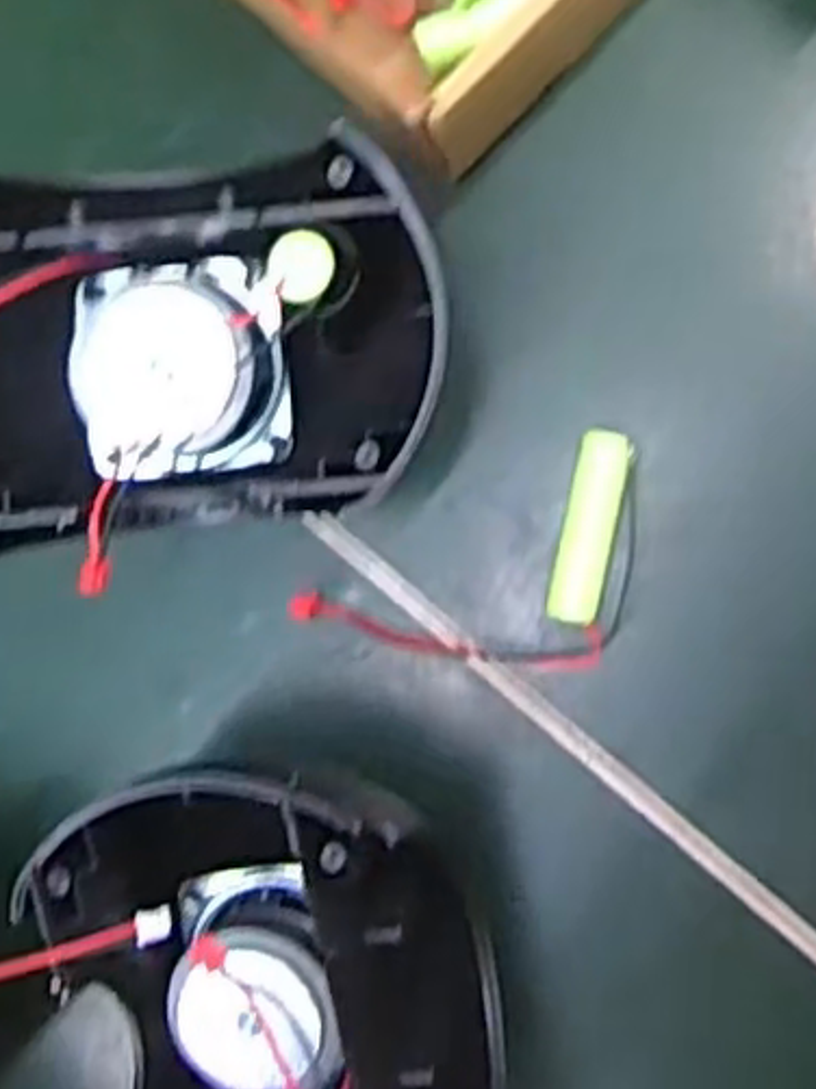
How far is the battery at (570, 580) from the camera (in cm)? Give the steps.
Edge pixels: (296, 622), (630, 436)
True size: about 10.2 cm
Size in the image = sqrt((630 - 296)^2 + (622 - 436)^2) = 382 px
Focal length: about 1310 px
Distance = focal length * true size / size in the image = 1310 * 10.2 / 382 = 35.0 cm
